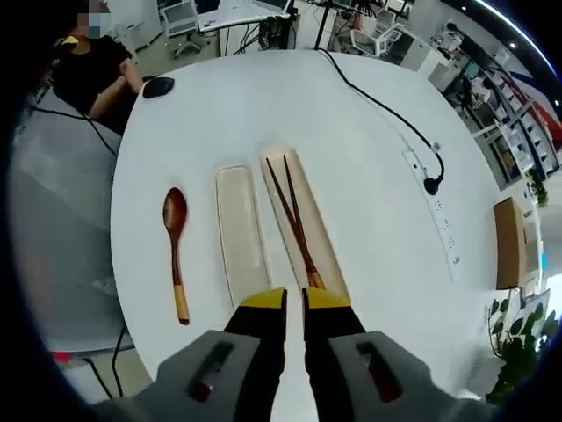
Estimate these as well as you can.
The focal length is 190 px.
Hey, which is nearer the camera, the spot at pixel [399, 161] or the spot at pixel [221, 295]?
spot at pixel [221, 295]
depth from camera for the spot at pixel [162, 296]
Report lengths in cm. Round it.
18
Estimate the camera's range to the spot at pixel [224, 217]. Report lengths in cm. Round it.
23
Need to know if the spot at pixel [234, 124] is further from the camera than the spot at pixel [378, 283].
yes
